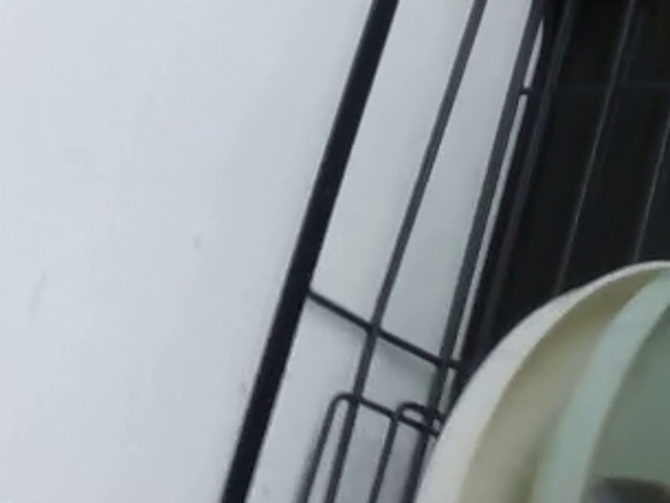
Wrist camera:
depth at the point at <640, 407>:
35 cm.
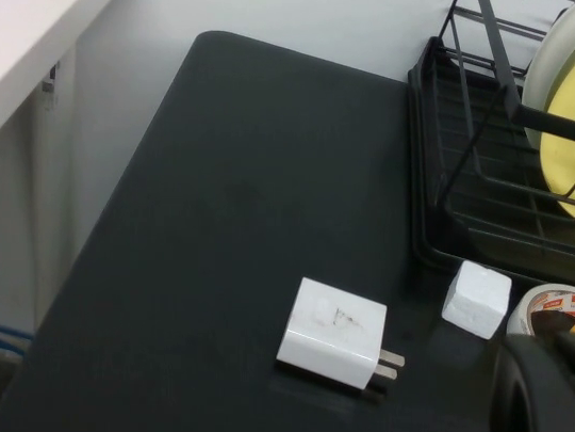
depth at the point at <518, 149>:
57 cm.
